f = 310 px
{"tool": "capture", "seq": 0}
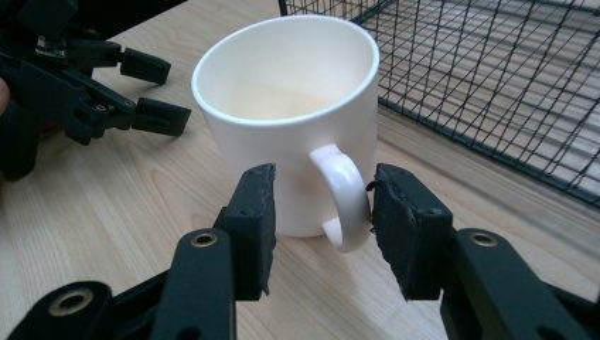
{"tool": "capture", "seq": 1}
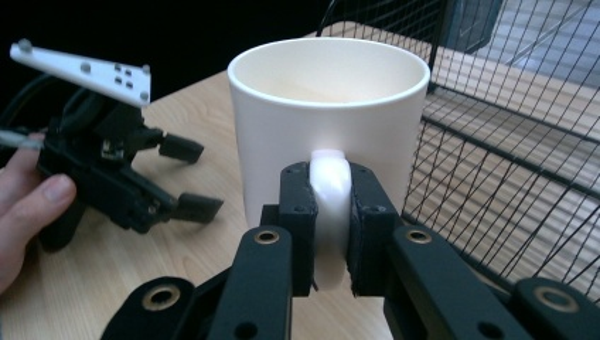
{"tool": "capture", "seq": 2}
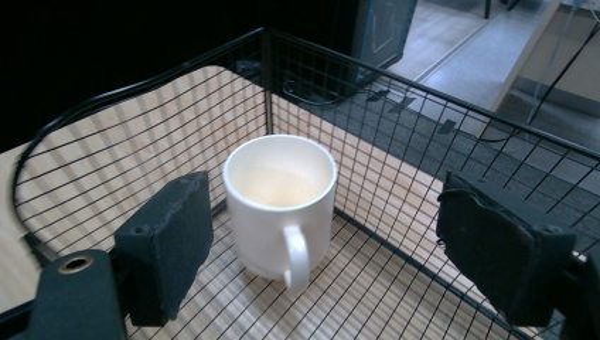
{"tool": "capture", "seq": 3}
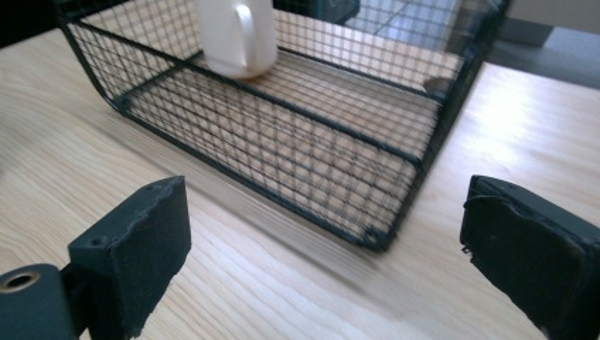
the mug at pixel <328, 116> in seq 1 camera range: 0.090 metres
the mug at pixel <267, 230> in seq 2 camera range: 0.200 metres
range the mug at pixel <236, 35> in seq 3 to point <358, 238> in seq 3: 0.226 metres
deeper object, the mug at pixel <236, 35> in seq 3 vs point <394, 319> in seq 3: The mug at pixel <236, 35> in seq 3
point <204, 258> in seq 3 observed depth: 0.219 metres
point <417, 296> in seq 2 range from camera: 0.256 metres
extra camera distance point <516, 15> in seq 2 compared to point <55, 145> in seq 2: 2.075 metres
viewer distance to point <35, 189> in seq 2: 0.325 metres
